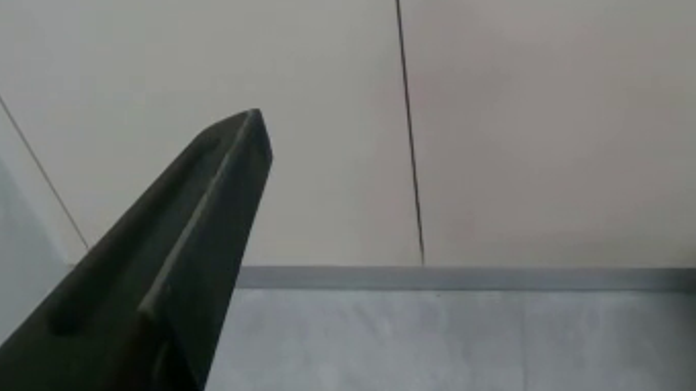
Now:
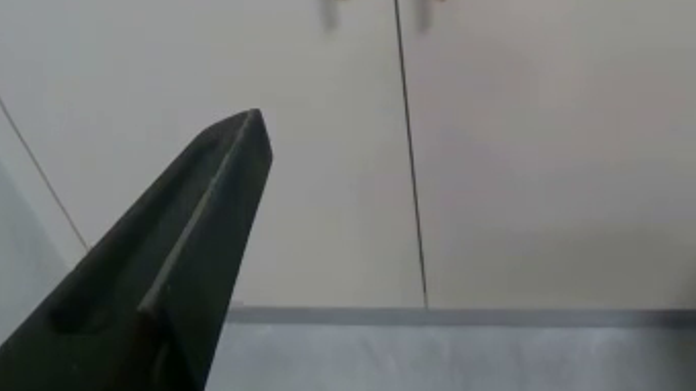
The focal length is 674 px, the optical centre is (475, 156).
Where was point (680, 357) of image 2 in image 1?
[692, 322]
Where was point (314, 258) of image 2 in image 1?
[302, 211]
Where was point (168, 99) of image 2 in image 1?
[142, 25]
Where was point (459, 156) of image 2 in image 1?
[458, 92]
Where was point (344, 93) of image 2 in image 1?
[333, 17]
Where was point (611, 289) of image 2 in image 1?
[619, 246]
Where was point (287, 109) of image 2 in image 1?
[271, 37]
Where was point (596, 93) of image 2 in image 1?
[607, 17]
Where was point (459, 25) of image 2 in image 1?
out of view
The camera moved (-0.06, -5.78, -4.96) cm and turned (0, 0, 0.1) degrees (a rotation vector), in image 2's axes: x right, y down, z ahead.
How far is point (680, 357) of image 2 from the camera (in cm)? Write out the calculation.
Match in image 1: (692, 322)
Lens distortion: small
Corrected for the turn = (692, 322) rotated by (0, 0, -0.1) degrees = (692, 322)
Parallax in y = 322 - 357 = -35 px
Pixels from centre = 322 - 156 = 166 px
Depth = (focal length · move down - pixels from centre · move ahead) / parallax = (674 · (-5.78) - 166 · (-4.96)) / (-35) = (-3895.72 - (-823.36)) / (-35) = -3072.36 / (-35) = 87.8 cm
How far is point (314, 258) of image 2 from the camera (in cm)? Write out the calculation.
Match in image 1: (302, 211)
Lens distortion: small
Corrected for the turn = (302, 211) rotated by (0, 0, -0.1) degrees = (302, 211)
Parallax in y = 211 - 258 = -47 px
Pixels from centre = 211 - 156 = 55 px
Depth = (focal length · move down - pixels from centre · move ahead) / parallax = (674 · (-5.78) - 55 · (-4.96)) / (-47) = (-3895.72 - (-272.8)) / (-47) = -3622.92 / (-47) = 77.1 cm
